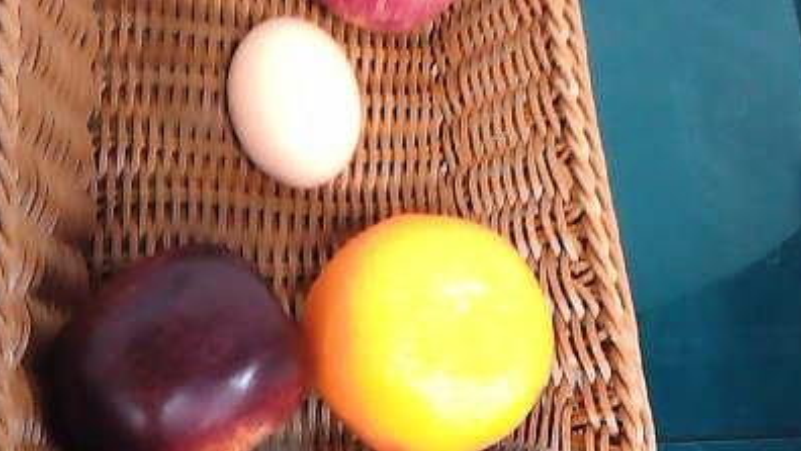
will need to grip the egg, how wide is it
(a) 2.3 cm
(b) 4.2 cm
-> b
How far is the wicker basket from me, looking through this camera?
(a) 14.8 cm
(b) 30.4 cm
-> b
